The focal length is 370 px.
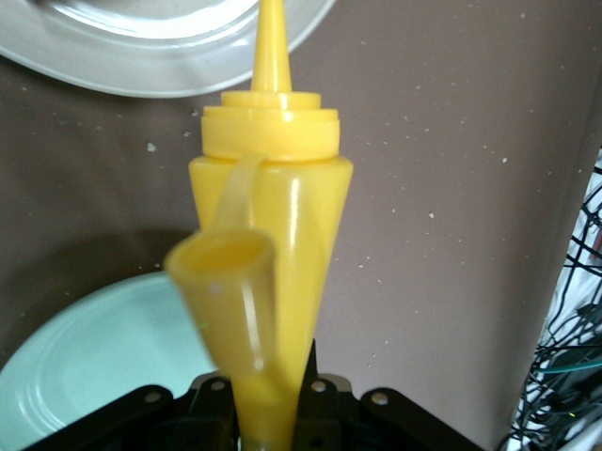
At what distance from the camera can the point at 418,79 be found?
0.255 metres

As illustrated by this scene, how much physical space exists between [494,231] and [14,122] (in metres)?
0.409

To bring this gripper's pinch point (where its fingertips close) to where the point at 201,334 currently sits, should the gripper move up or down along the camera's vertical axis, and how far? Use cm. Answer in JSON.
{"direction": "up", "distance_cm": 3.1}

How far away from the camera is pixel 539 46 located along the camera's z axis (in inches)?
11.46

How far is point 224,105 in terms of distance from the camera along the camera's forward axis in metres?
0.090

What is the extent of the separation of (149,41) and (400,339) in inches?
14.52

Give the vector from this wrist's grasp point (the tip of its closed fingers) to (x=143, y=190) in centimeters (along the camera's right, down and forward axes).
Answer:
(-8.1, -8.1, 4.5)

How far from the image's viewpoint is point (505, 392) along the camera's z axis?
2.166 feet

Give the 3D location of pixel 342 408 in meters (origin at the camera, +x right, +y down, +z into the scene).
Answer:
(0.012, 0.056, 0.112)

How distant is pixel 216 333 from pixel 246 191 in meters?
0.038

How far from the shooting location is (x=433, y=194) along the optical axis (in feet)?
1.046

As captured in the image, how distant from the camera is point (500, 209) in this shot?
1.232 feet

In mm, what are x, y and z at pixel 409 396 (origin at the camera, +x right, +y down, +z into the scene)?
(144, 230, 490)

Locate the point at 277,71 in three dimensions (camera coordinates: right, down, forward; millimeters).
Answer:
(-6, -37, 87)

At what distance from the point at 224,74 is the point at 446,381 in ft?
1.685

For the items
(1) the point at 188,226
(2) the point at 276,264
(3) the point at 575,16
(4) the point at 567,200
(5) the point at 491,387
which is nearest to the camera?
(2) the point at 276,264

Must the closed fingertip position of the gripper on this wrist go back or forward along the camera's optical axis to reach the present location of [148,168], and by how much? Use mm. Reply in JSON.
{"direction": "forward", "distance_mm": 40}

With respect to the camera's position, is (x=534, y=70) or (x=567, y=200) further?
(x=567, y=200)

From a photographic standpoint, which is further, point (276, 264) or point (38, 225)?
point (38, 225)

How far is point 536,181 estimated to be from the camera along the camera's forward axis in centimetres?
38.1

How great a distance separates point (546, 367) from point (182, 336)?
72.5 centimetres

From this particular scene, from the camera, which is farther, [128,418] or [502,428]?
[502,428]

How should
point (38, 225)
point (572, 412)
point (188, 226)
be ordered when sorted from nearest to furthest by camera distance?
point (38, 225) → point (188, 226) → point (572, 412)

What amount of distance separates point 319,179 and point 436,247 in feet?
0.990

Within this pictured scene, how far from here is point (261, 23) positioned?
0.088 m

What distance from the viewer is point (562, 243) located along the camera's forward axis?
478 millimetres

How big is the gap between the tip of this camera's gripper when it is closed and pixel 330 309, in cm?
17.2
